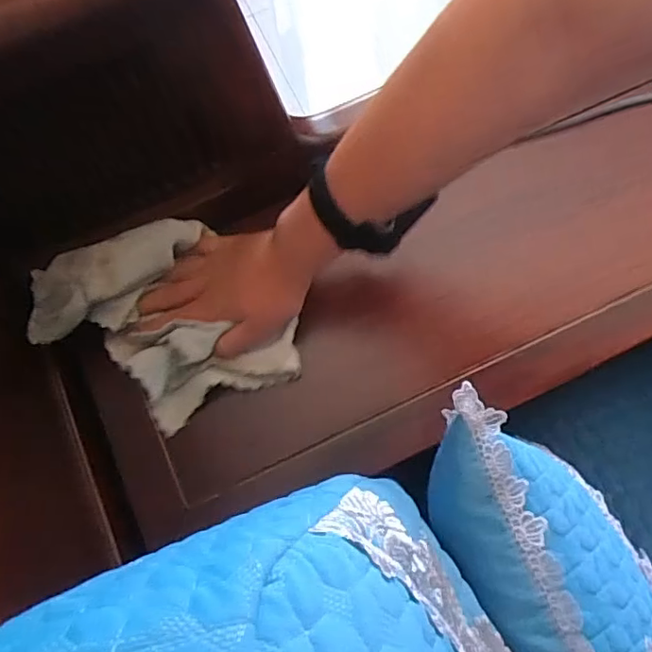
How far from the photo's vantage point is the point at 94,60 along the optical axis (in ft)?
1.160

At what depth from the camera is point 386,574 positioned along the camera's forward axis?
0.243 meters

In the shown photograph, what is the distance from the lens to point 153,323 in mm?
524

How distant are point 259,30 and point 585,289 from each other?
69.77 inches

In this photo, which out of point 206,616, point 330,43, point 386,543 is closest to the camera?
point 206,616

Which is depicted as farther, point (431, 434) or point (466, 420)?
point (431, 434)

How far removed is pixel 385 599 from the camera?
232mm

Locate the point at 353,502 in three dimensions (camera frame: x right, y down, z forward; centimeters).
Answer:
(1.4, 9.1, 28.7)

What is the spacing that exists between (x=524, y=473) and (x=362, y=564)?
0.228 metres

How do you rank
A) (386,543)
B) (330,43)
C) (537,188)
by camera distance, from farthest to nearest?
(330,43) → (537,188) → (386,543)

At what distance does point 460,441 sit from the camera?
1.392ft

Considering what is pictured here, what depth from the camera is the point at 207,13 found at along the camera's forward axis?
13.86 inches

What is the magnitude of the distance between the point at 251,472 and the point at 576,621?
0.273m

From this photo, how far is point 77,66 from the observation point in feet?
1.156

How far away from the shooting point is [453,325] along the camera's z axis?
52.8 centimetres

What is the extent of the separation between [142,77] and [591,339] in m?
0.434

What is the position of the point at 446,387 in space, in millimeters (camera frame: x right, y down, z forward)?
(110, 56, 508)

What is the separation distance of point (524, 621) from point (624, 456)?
349mm

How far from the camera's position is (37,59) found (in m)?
0.336

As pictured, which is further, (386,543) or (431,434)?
(431,434)

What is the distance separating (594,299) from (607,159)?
15.1 centimetres

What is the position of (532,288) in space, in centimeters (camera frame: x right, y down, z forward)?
(19.6, -3.5, 53.1)

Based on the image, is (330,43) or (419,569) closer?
(419,569)
